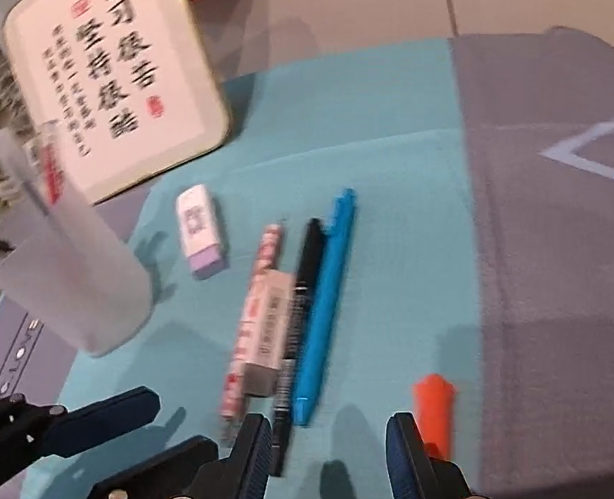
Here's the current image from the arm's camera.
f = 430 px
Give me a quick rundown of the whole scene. Pens and eraser-like blocks lie on a teal cloth, with a greyish-purple fabric along the right side. A frosted cup and a board with Chinese calligraphy are on the left. Black gripper fingers show along the bottom edge, near an orange object.
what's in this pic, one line A robot gripper's view of pens, eraser-like blocks, a frosted cup and a Chinese calligraphy board around a teal cloth.
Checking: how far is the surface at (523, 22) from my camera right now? 484 mm.
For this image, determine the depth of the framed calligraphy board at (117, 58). 336 mm.
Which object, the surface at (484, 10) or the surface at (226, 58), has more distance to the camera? The surface at (226, 58).
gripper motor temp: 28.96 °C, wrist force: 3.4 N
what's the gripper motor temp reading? 28.96 °C
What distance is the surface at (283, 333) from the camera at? 201 mm.
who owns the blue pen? Can't tell who owns it from the photo.
